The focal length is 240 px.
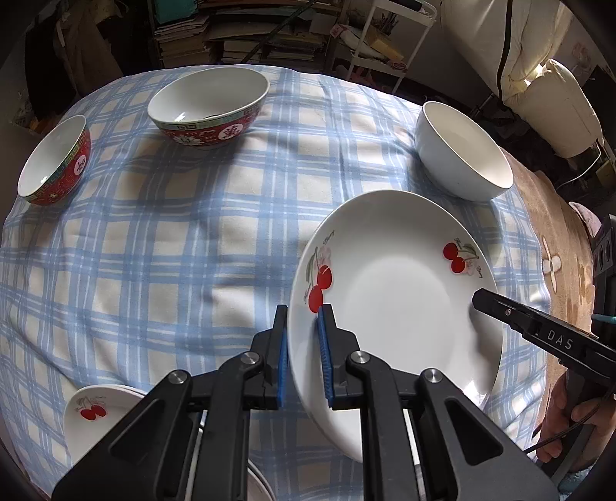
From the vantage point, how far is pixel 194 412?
6.1 centimetres

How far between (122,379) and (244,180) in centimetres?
18.8

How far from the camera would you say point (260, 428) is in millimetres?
133

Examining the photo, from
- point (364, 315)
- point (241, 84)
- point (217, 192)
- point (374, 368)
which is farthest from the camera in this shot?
point (241, 84)

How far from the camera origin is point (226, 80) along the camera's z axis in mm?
192

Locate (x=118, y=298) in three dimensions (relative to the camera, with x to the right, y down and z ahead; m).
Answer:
(-0.144, 0.036, 0.140)

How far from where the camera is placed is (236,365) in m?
0.07

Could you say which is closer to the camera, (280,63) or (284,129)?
(284,129)

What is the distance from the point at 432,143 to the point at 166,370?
296mm

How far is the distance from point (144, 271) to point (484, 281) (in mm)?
278

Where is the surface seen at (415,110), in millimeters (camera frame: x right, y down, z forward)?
(165, -210, 281)

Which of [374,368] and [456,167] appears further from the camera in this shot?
[456,167]

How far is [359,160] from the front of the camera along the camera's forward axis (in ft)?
0.69

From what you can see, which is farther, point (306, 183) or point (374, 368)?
point (306, 183)

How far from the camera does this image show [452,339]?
15.5 centimetres

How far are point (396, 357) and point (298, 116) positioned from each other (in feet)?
0.78

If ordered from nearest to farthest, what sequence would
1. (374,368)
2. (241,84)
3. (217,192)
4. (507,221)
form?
(374,368) → (217,192) → (241,84) → (507,221)

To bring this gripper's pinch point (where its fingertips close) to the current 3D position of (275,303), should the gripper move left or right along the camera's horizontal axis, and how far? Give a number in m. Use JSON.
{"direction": "left", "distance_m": 0.020}

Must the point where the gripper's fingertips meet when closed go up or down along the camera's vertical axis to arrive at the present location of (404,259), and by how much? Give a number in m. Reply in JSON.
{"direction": "up", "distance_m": 0.028}

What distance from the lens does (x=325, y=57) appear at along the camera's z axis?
68.7cm

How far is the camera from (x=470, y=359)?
14.5cm

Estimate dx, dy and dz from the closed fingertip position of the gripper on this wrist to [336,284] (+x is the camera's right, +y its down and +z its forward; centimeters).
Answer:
(1.9, -1.5, 1.2)

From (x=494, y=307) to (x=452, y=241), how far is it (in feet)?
0.22

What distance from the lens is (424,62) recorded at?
81.2 centimetres

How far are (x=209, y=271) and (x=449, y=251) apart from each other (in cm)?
18.9

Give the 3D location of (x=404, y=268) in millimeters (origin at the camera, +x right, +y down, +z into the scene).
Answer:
(74, 13, 165)

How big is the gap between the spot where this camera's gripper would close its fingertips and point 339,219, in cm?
5.7
